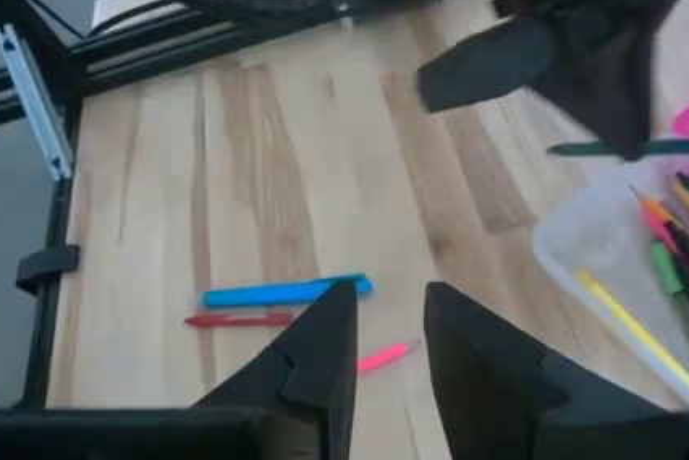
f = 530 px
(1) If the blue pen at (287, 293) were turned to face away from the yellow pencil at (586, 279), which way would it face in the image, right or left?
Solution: left
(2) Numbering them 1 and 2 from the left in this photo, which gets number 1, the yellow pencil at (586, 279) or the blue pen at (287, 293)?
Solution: the blue pen
